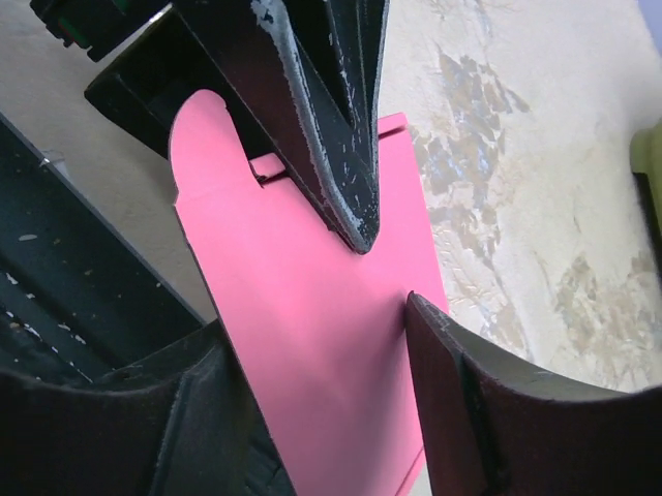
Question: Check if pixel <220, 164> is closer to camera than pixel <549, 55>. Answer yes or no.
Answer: yes

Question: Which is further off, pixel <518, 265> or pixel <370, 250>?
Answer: That's pixel <518, 265>.

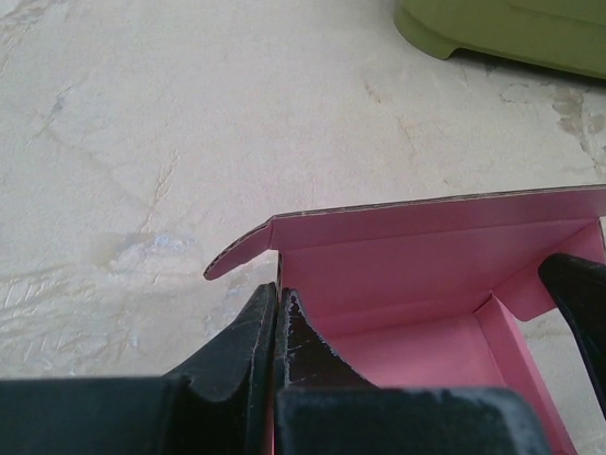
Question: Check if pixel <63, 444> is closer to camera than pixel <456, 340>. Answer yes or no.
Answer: yes

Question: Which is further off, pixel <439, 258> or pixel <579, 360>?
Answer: That's pixel <579, 360>.

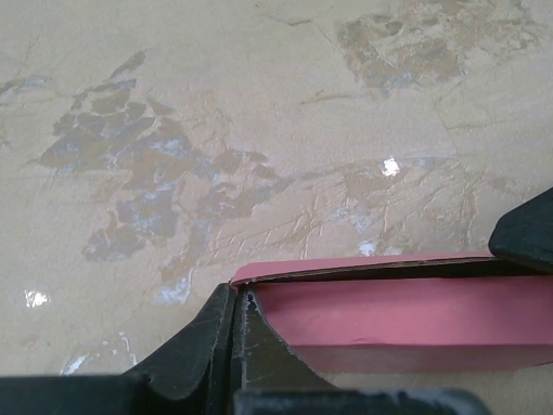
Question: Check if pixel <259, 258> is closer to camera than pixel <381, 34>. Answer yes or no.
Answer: yes

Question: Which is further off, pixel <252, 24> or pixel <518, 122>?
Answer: That's pixel <252, 24>.

